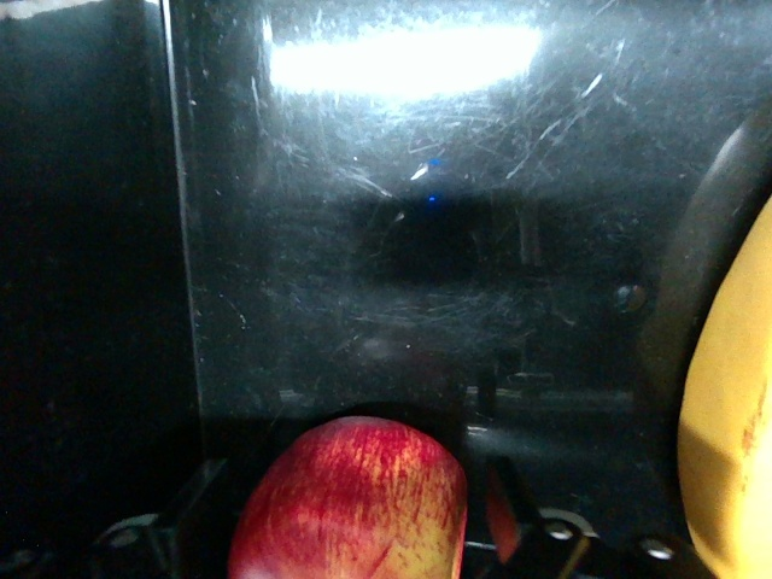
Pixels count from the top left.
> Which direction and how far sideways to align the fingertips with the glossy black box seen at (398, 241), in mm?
right: 13 mm
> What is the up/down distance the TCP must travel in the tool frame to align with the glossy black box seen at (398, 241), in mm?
up: 80 mm
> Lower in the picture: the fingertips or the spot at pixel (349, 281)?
the fingertips
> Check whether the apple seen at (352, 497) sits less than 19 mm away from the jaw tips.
no
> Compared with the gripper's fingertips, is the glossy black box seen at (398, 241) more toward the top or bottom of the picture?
top
